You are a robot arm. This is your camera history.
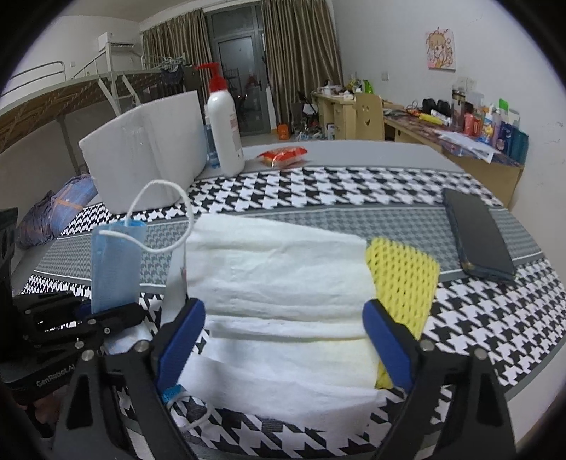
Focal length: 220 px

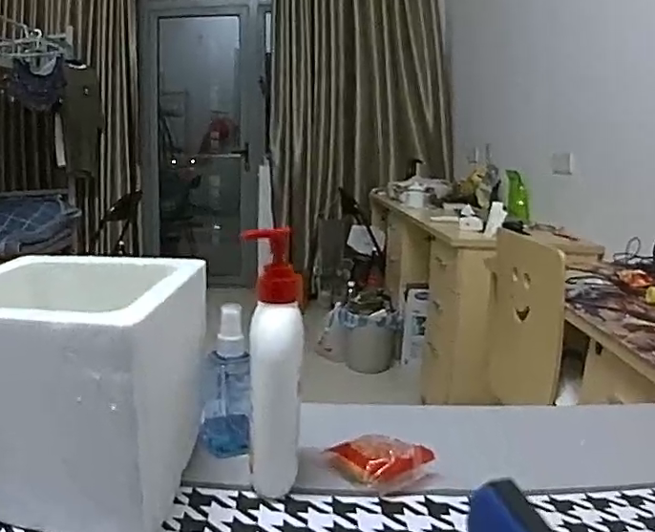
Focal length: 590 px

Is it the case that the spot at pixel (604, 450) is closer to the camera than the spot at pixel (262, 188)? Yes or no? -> Yes.
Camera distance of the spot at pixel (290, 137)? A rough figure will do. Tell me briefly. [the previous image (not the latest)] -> Estimated at 3.16 meters.
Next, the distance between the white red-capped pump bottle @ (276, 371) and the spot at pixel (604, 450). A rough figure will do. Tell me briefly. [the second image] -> 0.34 meters or so.
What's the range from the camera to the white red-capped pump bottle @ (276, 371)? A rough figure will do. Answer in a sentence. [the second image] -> I'd say 0.40 meters.
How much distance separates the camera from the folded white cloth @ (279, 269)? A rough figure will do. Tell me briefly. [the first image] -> Approximately 0.12 meters.
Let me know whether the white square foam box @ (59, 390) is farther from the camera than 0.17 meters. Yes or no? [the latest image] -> Yes.
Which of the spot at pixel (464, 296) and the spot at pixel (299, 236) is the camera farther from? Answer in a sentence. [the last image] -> The spot at pixel (299, 236) is deeper.
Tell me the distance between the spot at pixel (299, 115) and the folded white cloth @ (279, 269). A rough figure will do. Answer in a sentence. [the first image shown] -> I'd say 3.33 meters.
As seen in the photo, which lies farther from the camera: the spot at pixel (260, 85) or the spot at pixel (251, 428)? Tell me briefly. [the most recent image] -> Farther: the spot at pixel (260, 85)
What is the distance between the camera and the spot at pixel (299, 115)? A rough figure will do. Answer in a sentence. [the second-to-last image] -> I'd say 2.85 meters.
